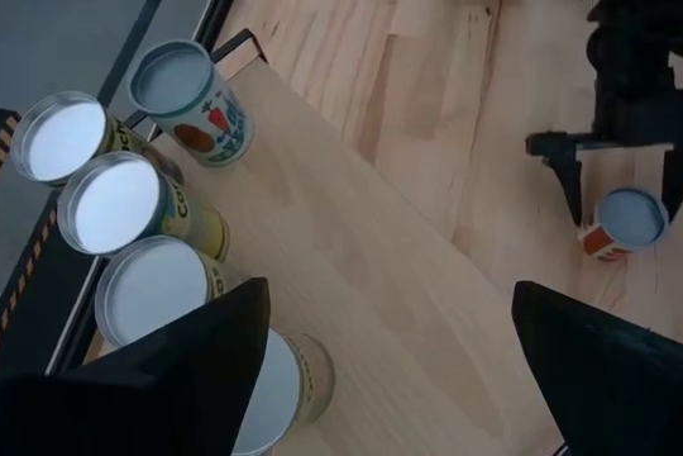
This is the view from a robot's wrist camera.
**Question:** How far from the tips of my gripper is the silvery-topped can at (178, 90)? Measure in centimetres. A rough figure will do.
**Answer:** About 26 centimetres.

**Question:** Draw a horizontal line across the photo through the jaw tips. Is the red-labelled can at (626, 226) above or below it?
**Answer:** Above.

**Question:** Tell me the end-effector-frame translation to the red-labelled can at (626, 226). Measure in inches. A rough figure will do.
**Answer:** 10 inches to the right, then 3 inches down, then 11 inches forward.

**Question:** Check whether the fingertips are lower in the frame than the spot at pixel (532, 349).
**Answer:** Nope.

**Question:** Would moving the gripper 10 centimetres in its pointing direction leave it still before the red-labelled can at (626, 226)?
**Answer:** Yep

